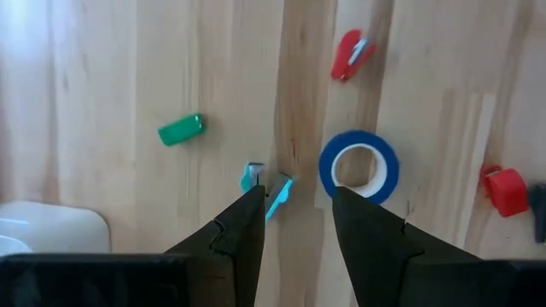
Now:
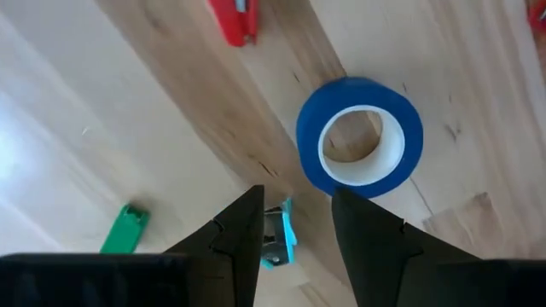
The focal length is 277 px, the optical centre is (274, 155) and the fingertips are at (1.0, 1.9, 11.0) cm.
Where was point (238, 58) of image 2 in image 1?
[327, 83]
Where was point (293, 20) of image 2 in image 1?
[369, 86]
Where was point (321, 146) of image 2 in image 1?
[336, 161]
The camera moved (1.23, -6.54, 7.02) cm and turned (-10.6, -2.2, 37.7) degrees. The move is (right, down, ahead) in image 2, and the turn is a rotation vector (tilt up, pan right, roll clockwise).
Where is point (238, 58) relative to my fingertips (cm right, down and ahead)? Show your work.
Match in image 1: (327, 83)
Lens distortion: small
Without the rotation = (327, 83) rotated by (10.6, 2.2, -37.7) degrees = (265, 5)
Shift in y = 5 - 58 = -53 px
Pixels from centre = 5 - 155 = -150 px
Depth = (focal length * move down - pixels from centre * move ahead) / shift = (277 * (-6.54) - (-150) * 7.02) / (-53) = (-1811.58 - (-1053)) / (-53) = -758.58 / (-53) = 14.3 cm
Right of the camera = (x - centre x) * depth / focal length = (238 - 274) * 14.3 / 277 = -1.9 cm
Down from the camera = (y - centre y) * depth / focal length = (58 - 155) * 14.3 / 277 = -5.0 cm
From the fingertips = (right, down, depth) - fingertips = (-1.9, -5.0, 14.3) - (1.0, 1.9, 11.0) = (-2.9, -6.9, 3.3) cm
Between the fingers? no
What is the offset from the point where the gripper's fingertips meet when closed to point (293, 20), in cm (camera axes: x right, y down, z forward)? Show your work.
Match in image 1: (369, 86)
Lens distortion: small
Without the rotation = (369, 86) rotated by (10.6, 2.2, -37.7) degrees = (303, -22)
Shift in y = -22 - 20 = -42 px
Pixels from centre = -22 - 155 = -177 px
Depth = (focal length * move down - pixels from centre * move ahead) / shift = (277 * (-6.54) - (-177) * 7.02) / (-42) = (-1811.58 - (-1242.54)) / (-42) = -569.04 / (-42) = 13.5 cm
Right of the camera = (x - centre x) * depth / focal length = (293 - 274) * 13.5 / 277 = 0.9 cm
Down from the camera = (y - centre y) * depth / focal length = (20 - 155) * 13.5 / 277 = -6.6 cm
From the fingertips = (right, down, depth) - fingertips = (0.9, -6.6, 13.5) - (1.0, 1.9, 11.0) = (-0.1, -8.5, 2.5) cm
Between the fingers? no
